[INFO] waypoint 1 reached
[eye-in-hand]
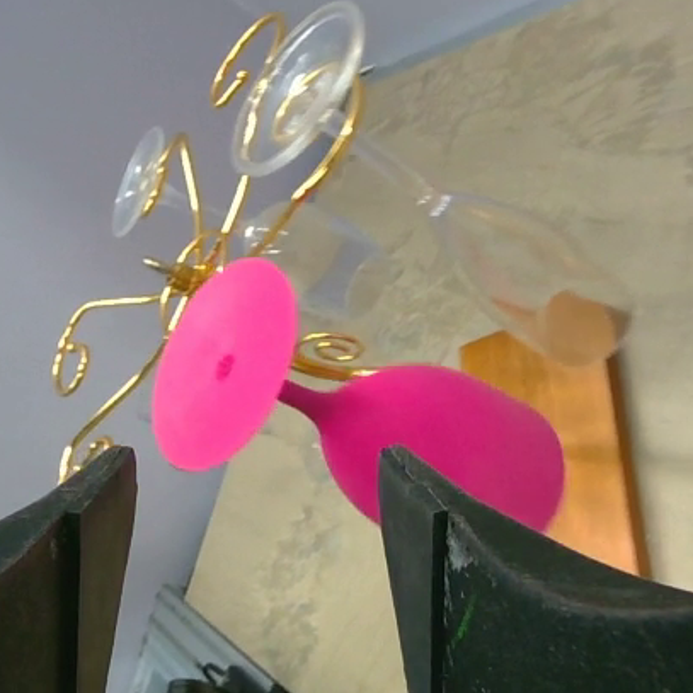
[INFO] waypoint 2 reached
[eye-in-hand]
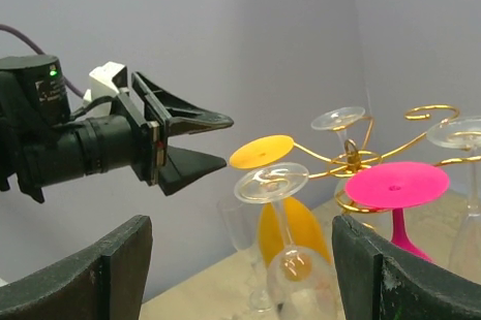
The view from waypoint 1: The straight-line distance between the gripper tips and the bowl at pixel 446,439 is 126mm.
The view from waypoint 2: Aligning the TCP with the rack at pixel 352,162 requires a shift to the right.
